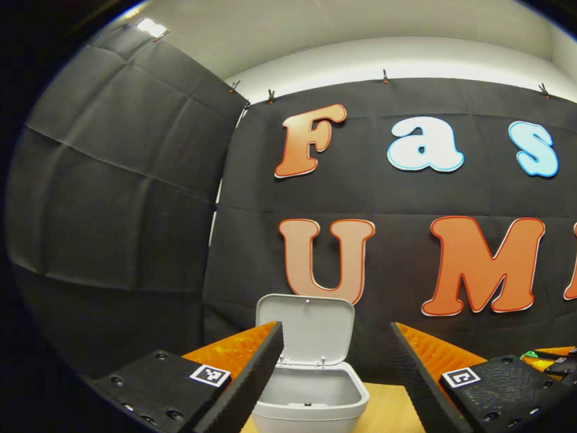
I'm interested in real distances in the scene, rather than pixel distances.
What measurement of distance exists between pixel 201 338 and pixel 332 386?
622 mm

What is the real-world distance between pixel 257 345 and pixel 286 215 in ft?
2.24

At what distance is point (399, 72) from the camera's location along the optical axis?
2.421 ft

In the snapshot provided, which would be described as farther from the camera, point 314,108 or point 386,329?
point 314,108

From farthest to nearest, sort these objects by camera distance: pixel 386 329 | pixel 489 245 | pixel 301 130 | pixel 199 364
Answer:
pixel 301 130 → pixel 386 329 → pixel 489 245 → pixel 199 364

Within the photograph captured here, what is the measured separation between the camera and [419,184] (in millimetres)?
570

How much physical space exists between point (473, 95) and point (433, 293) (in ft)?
2.82

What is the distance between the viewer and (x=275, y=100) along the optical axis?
3.499ft

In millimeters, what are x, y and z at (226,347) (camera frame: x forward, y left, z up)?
(104, 40, -84)

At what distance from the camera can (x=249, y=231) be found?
83.8 centimetres

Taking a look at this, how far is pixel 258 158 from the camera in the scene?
939 mm

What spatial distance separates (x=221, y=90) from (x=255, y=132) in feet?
1.10

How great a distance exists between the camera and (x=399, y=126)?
0.65 m

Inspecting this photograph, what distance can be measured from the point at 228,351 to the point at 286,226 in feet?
2.20

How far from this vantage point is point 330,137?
0.79 m

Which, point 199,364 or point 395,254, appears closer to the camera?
point 199,364

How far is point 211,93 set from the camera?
0.87 meters

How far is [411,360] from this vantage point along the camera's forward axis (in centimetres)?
7.7

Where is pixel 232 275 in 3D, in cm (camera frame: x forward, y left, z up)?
(82.0, 22.7, -25.5)

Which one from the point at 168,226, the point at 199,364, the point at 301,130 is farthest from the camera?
the point at 301,130

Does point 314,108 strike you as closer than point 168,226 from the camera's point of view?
No

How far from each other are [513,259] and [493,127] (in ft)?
1.70

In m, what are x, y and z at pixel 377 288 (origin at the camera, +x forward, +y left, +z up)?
(0.567, -0.248, -0.238)
